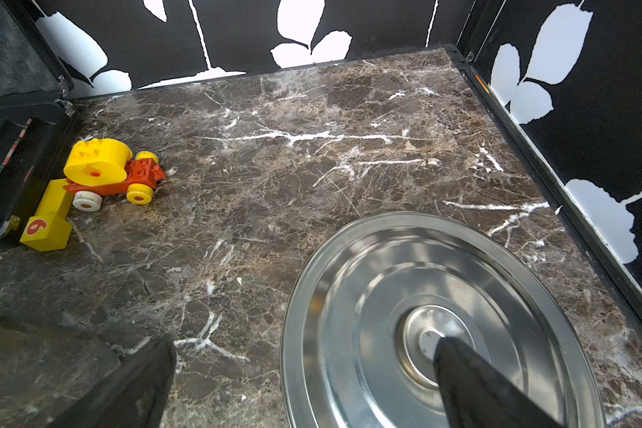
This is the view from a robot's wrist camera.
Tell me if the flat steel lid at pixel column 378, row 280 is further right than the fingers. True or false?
true
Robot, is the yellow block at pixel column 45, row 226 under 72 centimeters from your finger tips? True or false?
true
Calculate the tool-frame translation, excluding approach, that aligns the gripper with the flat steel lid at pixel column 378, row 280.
right by 7.5 centimeters / down by 10.2 centimeters
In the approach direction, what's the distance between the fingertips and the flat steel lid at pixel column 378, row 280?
roughly 14.0 centimeters
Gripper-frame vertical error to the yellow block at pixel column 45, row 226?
down by 7.5 centimeters
